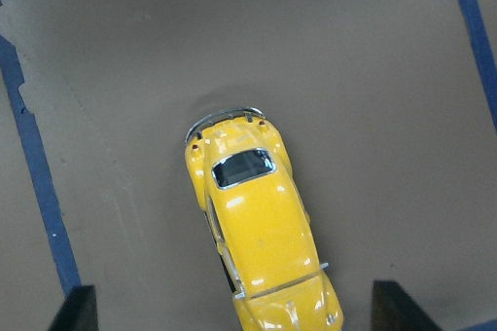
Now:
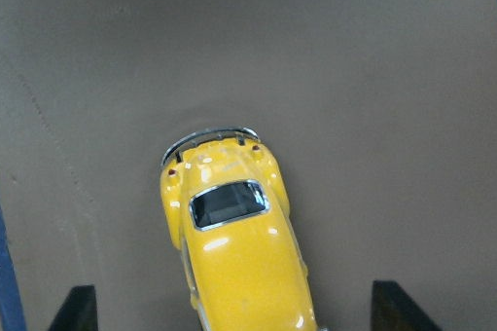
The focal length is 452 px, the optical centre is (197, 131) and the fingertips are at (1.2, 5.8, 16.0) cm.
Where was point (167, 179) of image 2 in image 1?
[191, 152]
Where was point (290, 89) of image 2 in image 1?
[287, 74]
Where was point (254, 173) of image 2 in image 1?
[262, 143]
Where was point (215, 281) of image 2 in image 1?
[236, 230]
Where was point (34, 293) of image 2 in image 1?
[86, 254]
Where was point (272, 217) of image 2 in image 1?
[279, 177]
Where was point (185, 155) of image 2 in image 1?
[204, 132]
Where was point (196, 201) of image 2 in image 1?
[217, 167]
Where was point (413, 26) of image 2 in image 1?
[386, 15]
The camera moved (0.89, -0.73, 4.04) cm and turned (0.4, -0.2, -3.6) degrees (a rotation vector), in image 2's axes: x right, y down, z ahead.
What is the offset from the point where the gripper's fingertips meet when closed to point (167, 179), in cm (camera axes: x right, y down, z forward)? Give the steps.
Match in image 1: (191, 152)
Lens distortion: small
Corrected for the turn = (191, 152) rotated by (-0.4, 0.2, 3.6) degrees = (191, 155)
Shift in x = 191 - 167 = 24 px
Pixels from centre = 191 - 197 = -6 px
Depth = (focal length × move right - pixels from centre × move ahead) / shift = (452 × 0.89 - (-6) × 4.04) / 24 = (402.28 - (-24.24)) / 24 = 426.52 / 24 = 17.8 cm
Right of the camera = (x - centre x) × depth / focal length = (167 - 197) × 17.8 / 452 = -1.2 cm
Down from the camera = (y - centre y) × depth / focal length = (179 - 131) × 17.8 / 452 = 1.9 cm
Offset = (right, down, depth) - fingertips = (-1.2, 1.9, 17.8) - (1.2, 5.8, 16.0) = (-2.4, -3.9, 1.8) cm
Is that point where the fingertips would close? no
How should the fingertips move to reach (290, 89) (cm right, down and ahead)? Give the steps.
Match in image 1: (287, 74)
Lens distortion: small
Corrected for the turn = (287, 74) rotated by (-0.4, 0.2, 3.6) degrees = (292, 83)
Shift in y = 83 - 89 = -6 px, too small to triangulate
Depth ≈ 19.5 cm
Right of the camera = (x - centre x) × depth / focal length = (290 - 197) × 19.5 / 452 = 4.0 cm
Down from the camera = (y - centre y) × depth / focal length = (89 - 131) × 19.5 / 452 = -1.8 cm
Offset = (right, down, depth) - fingertips = (4.0, -1.8, 19.5) - (1.2, 5.8, 16.0) = (2.8, -7.6, 3.5) cm
Is that point where the fingertips would close? no
